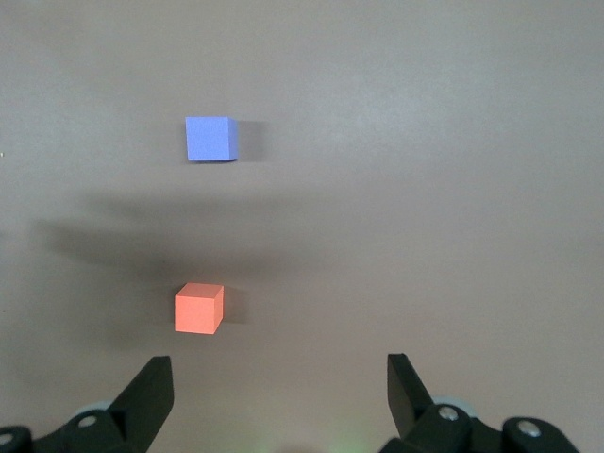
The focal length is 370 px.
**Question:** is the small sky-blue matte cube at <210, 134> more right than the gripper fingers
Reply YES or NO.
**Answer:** NO

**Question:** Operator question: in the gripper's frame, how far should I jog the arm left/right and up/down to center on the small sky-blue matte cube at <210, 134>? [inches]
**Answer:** 4.5 inches left, 5.9 inches up

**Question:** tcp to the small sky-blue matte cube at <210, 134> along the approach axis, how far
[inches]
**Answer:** ~14.3 inches

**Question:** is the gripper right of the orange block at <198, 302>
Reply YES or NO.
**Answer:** YES

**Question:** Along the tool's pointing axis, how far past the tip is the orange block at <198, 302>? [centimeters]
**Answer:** ~39.1 centimeters

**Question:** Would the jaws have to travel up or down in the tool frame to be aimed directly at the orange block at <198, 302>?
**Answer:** down

